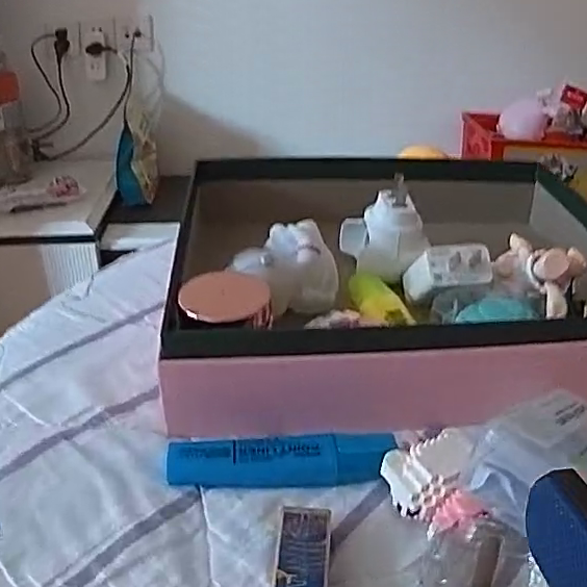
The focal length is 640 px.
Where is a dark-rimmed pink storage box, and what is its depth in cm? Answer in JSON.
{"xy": [227, 382], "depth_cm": 28.4}
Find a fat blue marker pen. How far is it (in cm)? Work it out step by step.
Position in the image: (279, 461)
Endpoints: (166, 461), (382, 461)
Apparent size = 382 − 166 = 216 px
Physical size ≈ 9.4 cm
Distance = focal length × physical size / apparent size = 640 × 9.4 / 216 = 27.9 cm
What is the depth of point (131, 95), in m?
1.406
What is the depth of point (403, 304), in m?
0.380
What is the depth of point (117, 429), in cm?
29.8
